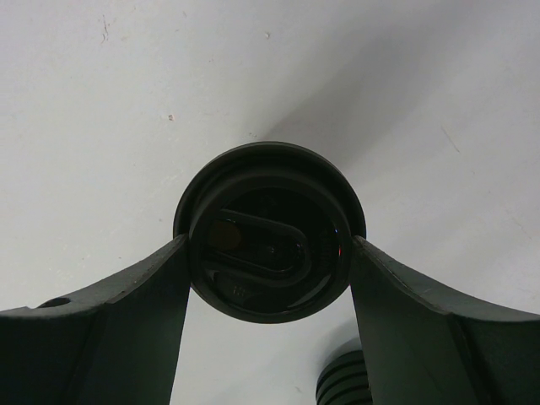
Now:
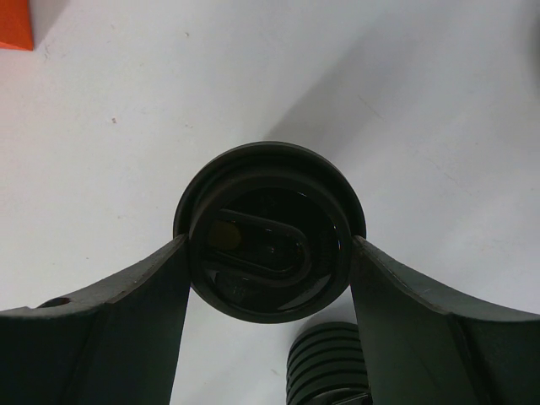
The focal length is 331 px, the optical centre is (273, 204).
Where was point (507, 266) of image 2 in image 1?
out of view
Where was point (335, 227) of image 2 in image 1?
moved
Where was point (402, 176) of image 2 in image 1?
[467, 217]
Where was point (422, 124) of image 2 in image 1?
[500, 167]
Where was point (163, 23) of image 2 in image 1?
[242, 19]
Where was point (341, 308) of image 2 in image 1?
hidden
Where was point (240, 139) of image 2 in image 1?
hidden
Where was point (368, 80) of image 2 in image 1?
[454, 114]
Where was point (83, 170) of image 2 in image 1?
[128, 166]
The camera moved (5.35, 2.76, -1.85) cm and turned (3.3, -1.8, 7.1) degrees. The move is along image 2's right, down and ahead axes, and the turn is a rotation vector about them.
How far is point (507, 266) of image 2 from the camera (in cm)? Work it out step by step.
Same point in image 1: out of view, so can't triangulate
Estimated depth ≈ 27.8 cm
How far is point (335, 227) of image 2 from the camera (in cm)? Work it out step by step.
Same point in image 1: it moved, so can't triangulate
Estimated depth ≈ 14.3 cm
